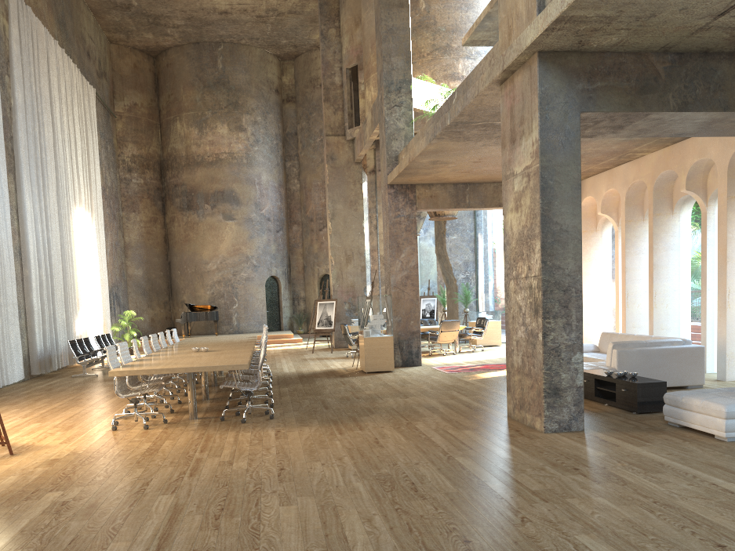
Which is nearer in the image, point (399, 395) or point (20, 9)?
point (399, 395)

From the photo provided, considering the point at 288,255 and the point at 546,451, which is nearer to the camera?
the point at 546,451

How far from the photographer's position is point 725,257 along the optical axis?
10555 mm

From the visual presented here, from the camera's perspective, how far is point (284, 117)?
2997 centimetres

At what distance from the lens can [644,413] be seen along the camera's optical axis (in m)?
7.98

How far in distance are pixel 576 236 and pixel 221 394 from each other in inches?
258

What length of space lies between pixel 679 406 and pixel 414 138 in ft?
25.2

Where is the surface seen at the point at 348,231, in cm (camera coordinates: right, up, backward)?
(-58, 133, -2164)

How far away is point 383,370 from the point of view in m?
13.7

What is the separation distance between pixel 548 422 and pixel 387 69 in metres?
9.80

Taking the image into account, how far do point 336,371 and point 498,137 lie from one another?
232 inches

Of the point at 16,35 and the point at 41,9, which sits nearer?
the point at 16,35

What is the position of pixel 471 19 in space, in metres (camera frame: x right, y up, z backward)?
(2.56, 6.27, -18.04)

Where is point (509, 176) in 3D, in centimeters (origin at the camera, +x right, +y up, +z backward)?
(160, 110, -800)

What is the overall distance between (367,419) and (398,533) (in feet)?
13.7

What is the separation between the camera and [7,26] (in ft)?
52.6

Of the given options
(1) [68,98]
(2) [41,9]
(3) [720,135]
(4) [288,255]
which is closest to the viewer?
(3) [720,135]

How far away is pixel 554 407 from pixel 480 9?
13653mm

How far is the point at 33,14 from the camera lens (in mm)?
17461

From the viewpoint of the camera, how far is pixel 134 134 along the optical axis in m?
27.7

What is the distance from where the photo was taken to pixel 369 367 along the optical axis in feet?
44.7

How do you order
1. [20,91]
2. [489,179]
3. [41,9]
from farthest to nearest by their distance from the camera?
1. [41,9]
2. [20,91]
3. [489,179]

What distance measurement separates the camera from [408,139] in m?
14.9
